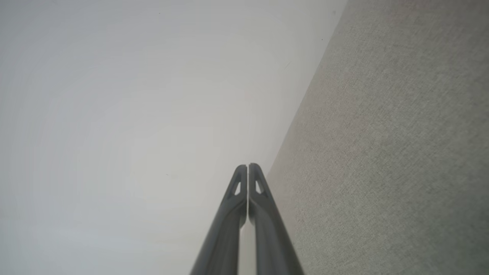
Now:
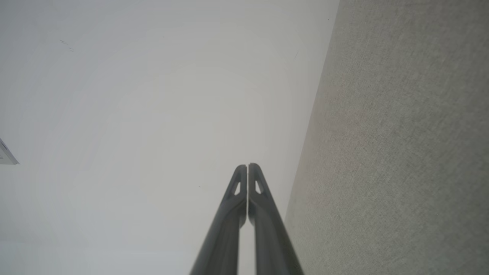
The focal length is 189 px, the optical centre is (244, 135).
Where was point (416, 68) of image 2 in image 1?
[391, 101]
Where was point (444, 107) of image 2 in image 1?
[408, 137]
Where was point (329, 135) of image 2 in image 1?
[306, 145]
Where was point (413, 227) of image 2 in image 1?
[366, 235]
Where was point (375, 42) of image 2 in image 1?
[361, 71]
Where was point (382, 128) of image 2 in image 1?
[354, 146]
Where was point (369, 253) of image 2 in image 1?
[325, 255]
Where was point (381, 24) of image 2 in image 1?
[370, 56]
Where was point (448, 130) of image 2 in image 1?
[408, 157]
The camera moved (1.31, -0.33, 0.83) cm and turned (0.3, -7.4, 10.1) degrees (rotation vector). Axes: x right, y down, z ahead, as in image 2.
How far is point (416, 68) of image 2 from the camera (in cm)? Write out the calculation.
Match in image 1: (391, 101)
Lens distortion: too large to triangulate
Estimated depth ≈ 14.7 cm
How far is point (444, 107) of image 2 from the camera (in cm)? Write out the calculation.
Match in image 1: (408, 137)
Lens distortion: too large to triangulate
Estimated depth ≈ 12.4 cm
